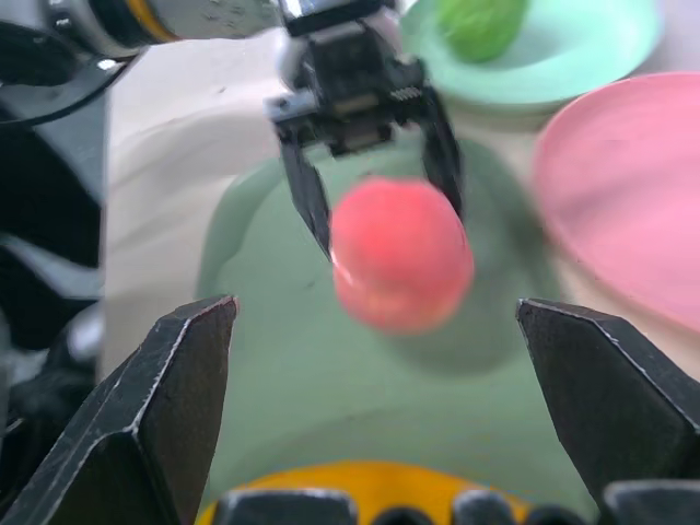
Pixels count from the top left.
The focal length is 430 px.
Input: Give the depth of the spot at column 321, row 81 relative to the camera. Reply in plain English.
Output: Along the camera's viewing axis, the spot at column 321, row 81 is 201 mm out.
Input: camera to the spot at column 424, row 381 distance pls
Reply in plain English.
Output: From where the picture was taken, the spot at column 424, row 381 is about 214 mm away.
Input: Is the spot at column 532, row 106 nearer to the camera than the spot at column 541, row 36, or the other way round? Reply in plain English.
Output: Of the spot at column 532, row 106 and the spot at column 541, row 36, the one nearer the lens is the spot at column 532, row 106.
Input: What distance separates the spot at column 334, row 57 from the camera? Reply in plain English.
Output: The distance from the camera to the spot at column 334, row 57 is 199 mm.
Input: How far is the spot at column 190, row 365 from me, looking through this camera? Reply in plain English.
Output: From the lens, the spot at column 190, row 365 is about 72 mm away.
Input: distance from camera to the spot at column 610, row 270? Reply in plain English.
Output: The z-distance from the camera to the spot at column 610, row 270 is 228 mm.
